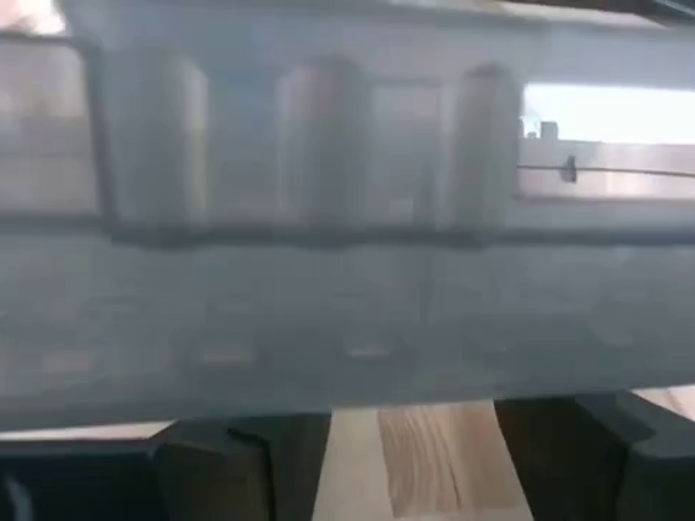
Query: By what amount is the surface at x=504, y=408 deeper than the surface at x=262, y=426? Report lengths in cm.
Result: around 3.0 cm
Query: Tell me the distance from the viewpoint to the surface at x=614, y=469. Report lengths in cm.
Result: around 5.9 cm
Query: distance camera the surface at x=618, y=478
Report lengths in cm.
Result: around 5.8 cm
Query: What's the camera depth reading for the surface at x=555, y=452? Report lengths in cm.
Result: around 7.4 cm
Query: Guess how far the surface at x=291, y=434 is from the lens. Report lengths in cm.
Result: around 6.9 cm
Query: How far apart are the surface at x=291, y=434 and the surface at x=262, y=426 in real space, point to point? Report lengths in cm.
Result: around 0.7 cm
